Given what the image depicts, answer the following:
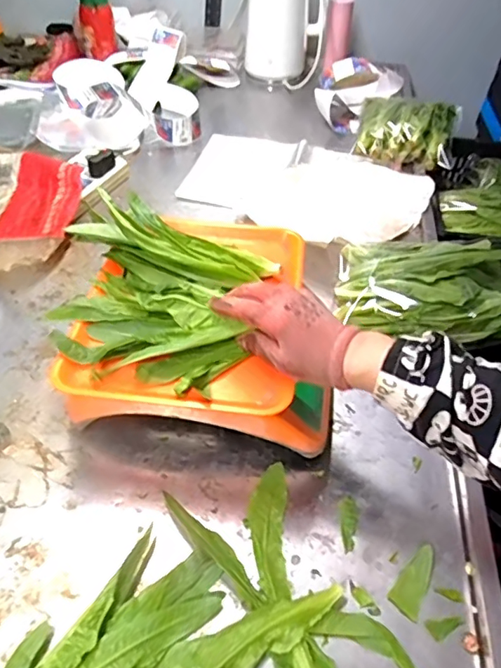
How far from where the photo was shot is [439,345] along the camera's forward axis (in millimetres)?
435

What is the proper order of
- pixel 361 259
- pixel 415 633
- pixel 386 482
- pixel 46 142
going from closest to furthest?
pixel 415 633
pixel 386 482
pixel 361 259
pixel 46 142

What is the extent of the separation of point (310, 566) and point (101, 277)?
382 millimetres

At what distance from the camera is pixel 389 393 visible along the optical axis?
0.439 m

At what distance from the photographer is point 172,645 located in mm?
445

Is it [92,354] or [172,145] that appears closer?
[92,354]

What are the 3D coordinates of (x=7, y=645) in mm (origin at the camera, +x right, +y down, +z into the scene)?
(-210, 268, 448)

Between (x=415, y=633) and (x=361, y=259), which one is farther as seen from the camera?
(x=361, y=259)

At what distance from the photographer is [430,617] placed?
47.5 centimetres

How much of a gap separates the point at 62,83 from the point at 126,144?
0.197 m

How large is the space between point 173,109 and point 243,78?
0.269 metres

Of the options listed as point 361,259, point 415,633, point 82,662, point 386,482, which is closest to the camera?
point 82,662

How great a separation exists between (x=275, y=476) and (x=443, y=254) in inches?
14.96

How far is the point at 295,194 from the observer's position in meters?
0.931

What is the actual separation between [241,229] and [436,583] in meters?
0.454

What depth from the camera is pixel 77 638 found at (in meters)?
0.428

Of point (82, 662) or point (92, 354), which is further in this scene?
point (92, 354)

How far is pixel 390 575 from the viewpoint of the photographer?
499mm

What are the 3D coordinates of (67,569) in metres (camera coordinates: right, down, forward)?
(-0.174, 0.224, 0.494)

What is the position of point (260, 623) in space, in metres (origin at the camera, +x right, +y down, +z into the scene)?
(0.009, 0.252, 0.452)

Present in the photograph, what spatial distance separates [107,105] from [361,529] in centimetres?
93.3

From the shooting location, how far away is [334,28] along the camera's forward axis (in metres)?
1.206

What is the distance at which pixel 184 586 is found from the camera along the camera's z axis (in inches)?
18.81
